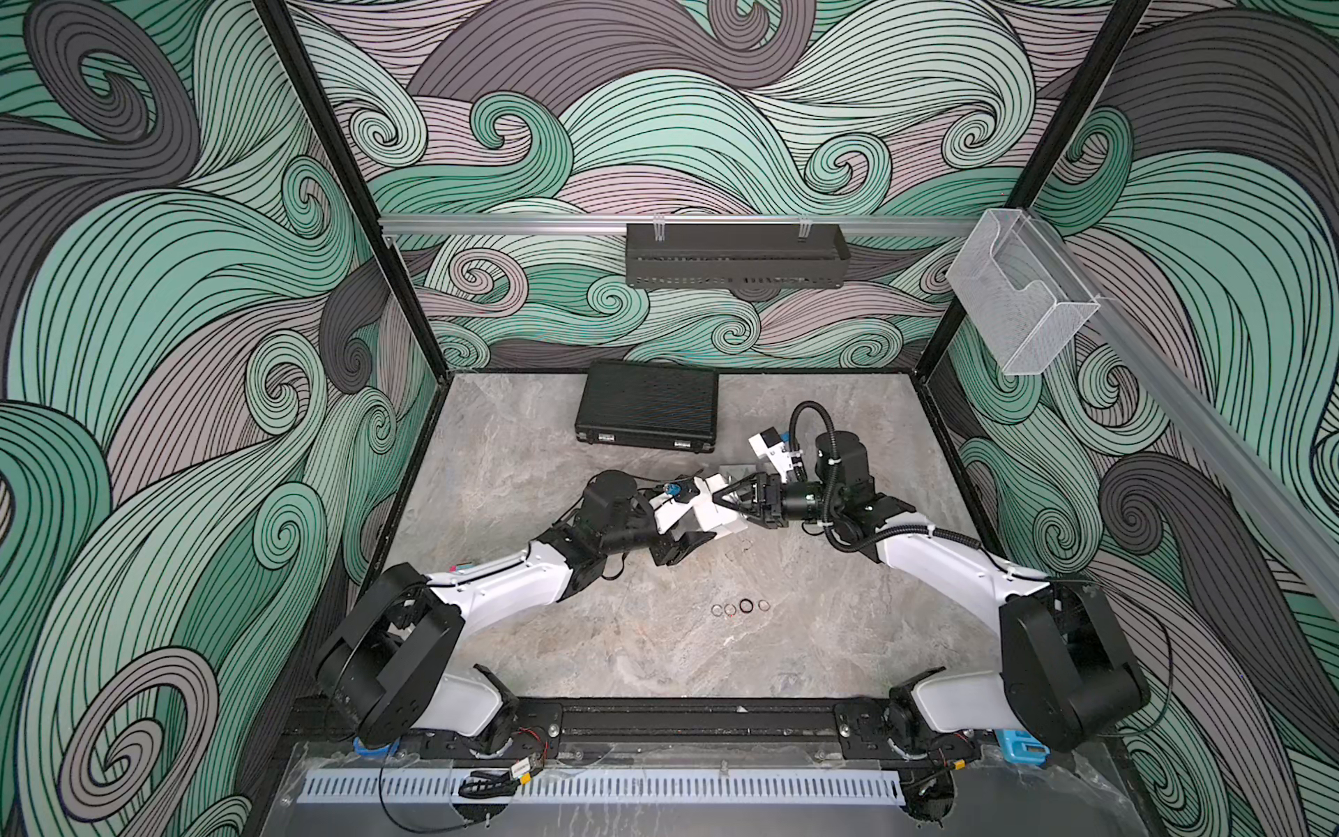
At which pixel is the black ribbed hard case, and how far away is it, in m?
(642, 413), 1.125 m
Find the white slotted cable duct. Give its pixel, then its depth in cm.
(595, 787), 70.9 cm
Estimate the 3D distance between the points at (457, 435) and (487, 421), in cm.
7.1
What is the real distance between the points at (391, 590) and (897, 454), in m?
0.98
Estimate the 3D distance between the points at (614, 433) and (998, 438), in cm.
77.5
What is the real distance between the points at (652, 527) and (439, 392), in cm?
78.7
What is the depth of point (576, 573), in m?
0.62
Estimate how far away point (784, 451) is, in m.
0.79
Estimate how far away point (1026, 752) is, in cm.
69.8
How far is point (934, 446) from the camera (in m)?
1.09
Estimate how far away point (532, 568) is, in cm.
57.4
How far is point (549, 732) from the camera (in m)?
0.74
